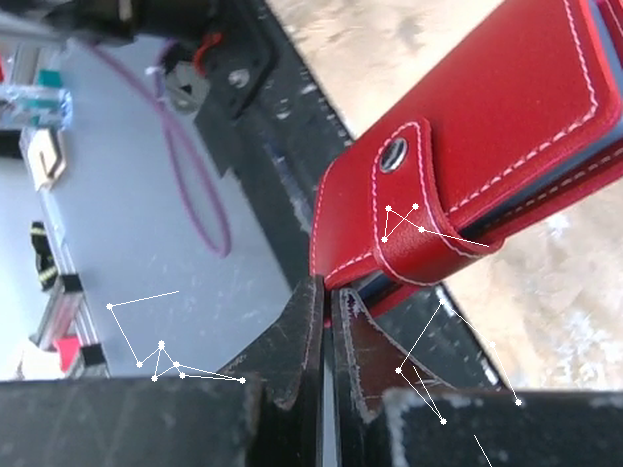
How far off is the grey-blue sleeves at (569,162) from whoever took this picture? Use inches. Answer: 3.6 inches
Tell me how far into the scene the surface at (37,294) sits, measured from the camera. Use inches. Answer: 96.8 inches
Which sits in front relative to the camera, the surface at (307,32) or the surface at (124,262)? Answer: the surface at (307,32)
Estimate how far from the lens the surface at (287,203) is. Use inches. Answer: 14.6 inches
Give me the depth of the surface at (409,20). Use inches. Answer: 11.3 inches
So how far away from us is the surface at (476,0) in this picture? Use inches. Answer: 10.0 inches
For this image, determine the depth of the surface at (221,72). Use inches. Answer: 16.2 inches
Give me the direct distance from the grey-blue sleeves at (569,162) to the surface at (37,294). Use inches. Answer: 107.2 inches
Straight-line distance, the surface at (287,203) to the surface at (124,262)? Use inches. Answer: 12.4 inches
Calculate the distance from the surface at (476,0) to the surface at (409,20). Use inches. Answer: 1.7 inches
